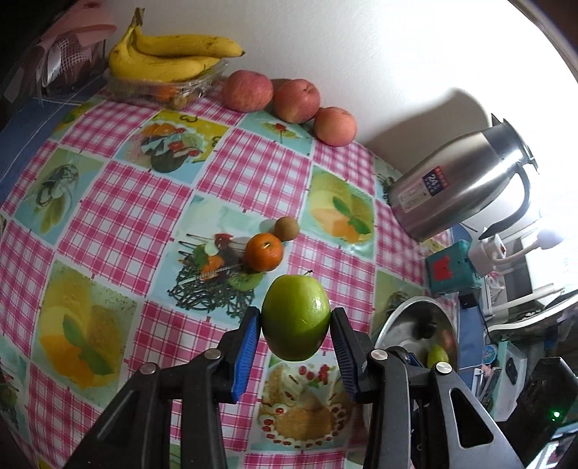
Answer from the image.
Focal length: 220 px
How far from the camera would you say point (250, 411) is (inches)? About 6.6 in.
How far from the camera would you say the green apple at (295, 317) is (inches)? About 4.1 in.
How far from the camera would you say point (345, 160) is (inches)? About 13.7 in.
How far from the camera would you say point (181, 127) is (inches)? About 9.1 in.
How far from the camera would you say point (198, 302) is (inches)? About 7.3 in.
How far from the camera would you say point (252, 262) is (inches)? About 7.9 in.
